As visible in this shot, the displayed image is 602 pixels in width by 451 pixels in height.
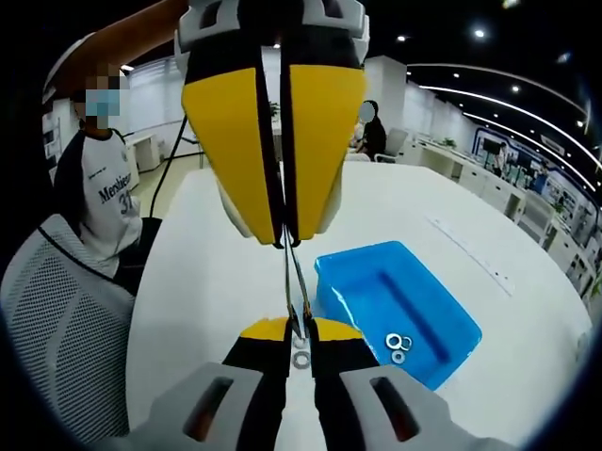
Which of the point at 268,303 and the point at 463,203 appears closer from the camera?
the point at 268,303

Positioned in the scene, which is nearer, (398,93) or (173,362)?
(173,362)

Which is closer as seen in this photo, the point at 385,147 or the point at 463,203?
the point at 463,203

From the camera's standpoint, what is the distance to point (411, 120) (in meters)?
3.884

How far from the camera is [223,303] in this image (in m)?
0.203

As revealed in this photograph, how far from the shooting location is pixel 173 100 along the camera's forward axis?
288.0cm

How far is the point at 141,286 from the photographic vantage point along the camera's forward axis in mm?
197

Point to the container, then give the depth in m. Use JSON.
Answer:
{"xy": [377, 286], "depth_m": 0.235}

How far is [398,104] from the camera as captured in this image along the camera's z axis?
3.449 metres

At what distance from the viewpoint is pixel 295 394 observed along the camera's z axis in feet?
0.410

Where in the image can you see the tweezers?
[290,276]

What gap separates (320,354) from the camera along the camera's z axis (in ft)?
0.228

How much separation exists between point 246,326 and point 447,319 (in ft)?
0.705

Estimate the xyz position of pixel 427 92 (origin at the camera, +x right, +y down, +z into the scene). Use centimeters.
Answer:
(330.3, -353.5, 359.0)

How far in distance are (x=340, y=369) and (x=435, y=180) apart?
0.955 metres

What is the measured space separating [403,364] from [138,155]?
176.23 inches

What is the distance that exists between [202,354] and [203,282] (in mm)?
97

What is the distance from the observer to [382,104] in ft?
11.103

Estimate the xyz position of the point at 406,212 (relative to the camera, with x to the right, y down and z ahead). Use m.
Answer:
(0.253, -0.033, 0.431)
